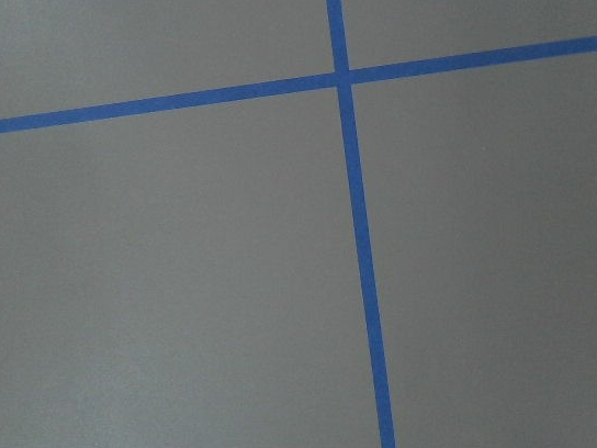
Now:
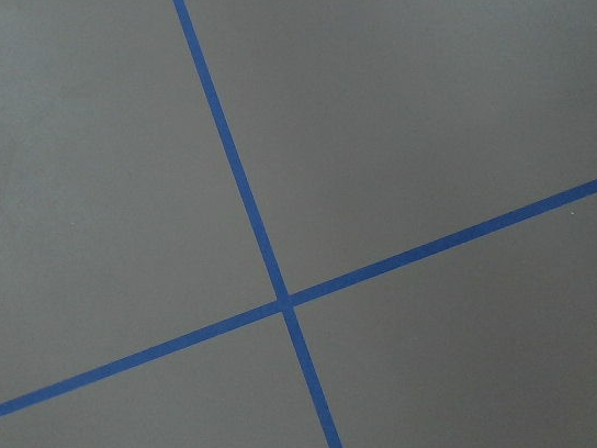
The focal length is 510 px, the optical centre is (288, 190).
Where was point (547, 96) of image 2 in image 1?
out of view
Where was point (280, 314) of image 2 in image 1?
[334, 88]
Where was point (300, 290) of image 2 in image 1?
[363, 67]
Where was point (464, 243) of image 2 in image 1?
[566, 55]
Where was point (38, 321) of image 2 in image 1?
[52, 36]
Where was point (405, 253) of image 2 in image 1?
[495, 51]
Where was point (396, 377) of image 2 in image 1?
[446, 183]
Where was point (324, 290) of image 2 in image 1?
[391, 73]
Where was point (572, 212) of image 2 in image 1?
out of view
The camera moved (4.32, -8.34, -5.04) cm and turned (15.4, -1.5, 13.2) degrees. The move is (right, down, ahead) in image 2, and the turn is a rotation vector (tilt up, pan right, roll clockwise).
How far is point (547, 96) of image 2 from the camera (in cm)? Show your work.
Same point in image 1: out of view, so can't triangulate
Depth by eye: about 43.4 cm
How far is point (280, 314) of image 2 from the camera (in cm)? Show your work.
Same point in image 1: (334, 88)
Lens distortion: small
With the camera's turn undone = (334, 88) rotated by (-15.4, 1.5, -13.2) degrees = (338, 216)
Disparity in y = 216 - 314 = -98 px
Pixels from centre = 216 - 190 = 26 px
Depth = (focal length * move down - pixels from centre * move ahead) / disparity = (510 * (-8.34) - 26 * (-5.04)) / (-98) = (-4253.4 - (-131.04)) / (-98) = -4122.36 / (-98) = 42.1 cm
